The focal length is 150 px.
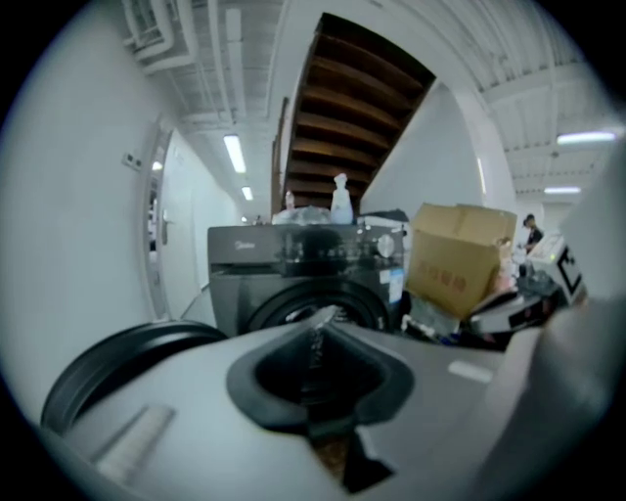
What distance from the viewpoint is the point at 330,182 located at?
196.6cm

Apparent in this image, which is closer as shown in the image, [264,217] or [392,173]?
[392,173]

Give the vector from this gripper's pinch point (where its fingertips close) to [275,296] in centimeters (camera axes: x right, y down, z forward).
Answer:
(-10.6, 6.1, 24.3)

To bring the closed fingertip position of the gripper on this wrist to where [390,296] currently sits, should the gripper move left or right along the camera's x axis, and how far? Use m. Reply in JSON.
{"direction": "right", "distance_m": 0.238}

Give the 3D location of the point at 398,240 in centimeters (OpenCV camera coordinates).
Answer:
(27.4, -3.7, 44.1)

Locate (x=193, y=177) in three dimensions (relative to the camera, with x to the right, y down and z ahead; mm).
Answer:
(-1683, -1028, 1574)

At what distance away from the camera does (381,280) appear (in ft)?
1.377

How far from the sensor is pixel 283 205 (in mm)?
2028

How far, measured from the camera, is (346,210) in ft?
1.494

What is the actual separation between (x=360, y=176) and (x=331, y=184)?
426mm

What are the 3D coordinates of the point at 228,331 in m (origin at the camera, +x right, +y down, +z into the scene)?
(-0.232, 0.215, 0.335)

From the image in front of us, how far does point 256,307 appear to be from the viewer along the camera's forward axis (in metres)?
0.344

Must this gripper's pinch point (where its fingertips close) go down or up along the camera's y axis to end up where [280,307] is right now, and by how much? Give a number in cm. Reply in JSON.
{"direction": "down", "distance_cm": 9.3}

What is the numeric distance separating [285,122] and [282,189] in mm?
816

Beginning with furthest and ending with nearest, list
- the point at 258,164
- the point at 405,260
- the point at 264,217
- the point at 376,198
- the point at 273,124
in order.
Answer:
the point at 264,217 > the point at 258,164 > the point at 376,198 > the point at 273,124 > the point at 405,260

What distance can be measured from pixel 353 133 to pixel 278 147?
101.5 cm

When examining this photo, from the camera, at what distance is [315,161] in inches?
64.35

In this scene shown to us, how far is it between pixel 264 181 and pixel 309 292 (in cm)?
395.3

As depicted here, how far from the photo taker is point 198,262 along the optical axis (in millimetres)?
1844

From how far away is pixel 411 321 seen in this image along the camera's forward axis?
3.147 ft

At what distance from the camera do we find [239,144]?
1.723 metres

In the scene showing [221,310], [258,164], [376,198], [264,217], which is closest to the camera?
[221,310]

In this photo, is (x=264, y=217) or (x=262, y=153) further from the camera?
(x=264, y=217)

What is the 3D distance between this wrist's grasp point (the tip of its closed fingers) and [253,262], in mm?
276

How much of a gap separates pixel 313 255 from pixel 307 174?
5.418 feet

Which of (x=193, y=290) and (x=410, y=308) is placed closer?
(x=410, y=308)

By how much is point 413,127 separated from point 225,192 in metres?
4.153
